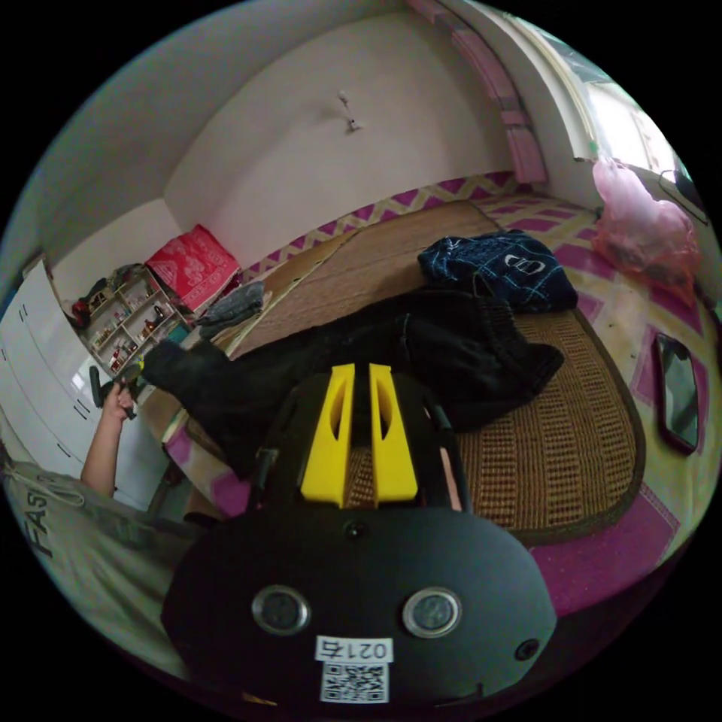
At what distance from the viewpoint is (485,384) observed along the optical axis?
0.212m

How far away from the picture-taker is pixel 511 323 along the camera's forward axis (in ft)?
0.805

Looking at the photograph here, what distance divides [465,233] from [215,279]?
2.919 meters

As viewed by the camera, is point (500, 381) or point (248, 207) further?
point (248, 207)

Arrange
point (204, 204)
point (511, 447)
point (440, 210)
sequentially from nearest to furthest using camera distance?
point (511, 447) < point (440, 210) < point (204, 204)

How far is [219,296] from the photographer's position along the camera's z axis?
2.397 m

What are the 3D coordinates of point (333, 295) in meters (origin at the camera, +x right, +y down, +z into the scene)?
(-0.101, -0.241, 0.691)

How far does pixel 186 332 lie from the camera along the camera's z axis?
7.368ft

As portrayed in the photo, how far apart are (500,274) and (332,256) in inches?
46.01

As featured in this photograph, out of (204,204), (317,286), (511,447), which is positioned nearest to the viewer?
(511,447)

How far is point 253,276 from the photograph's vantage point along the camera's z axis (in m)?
2.581

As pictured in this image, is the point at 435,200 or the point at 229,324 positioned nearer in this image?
the point at 229,324

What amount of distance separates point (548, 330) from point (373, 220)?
200.0 centimetres

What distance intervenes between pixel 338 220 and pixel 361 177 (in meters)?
0.488

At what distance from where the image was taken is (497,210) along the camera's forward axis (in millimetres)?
830

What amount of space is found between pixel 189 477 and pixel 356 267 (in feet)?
3.030

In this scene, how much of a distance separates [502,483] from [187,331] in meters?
3.321

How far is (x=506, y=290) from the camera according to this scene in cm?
30.7

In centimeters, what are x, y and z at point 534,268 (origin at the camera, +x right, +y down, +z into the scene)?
(30.9, -17.8, 28.7)

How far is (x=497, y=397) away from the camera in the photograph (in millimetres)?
206

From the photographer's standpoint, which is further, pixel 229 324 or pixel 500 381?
pixel 229 324

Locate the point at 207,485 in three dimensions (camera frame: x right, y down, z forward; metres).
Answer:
(-0.326, 0.246, 0.333)

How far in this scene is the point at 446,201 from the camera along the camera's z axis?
1405mm
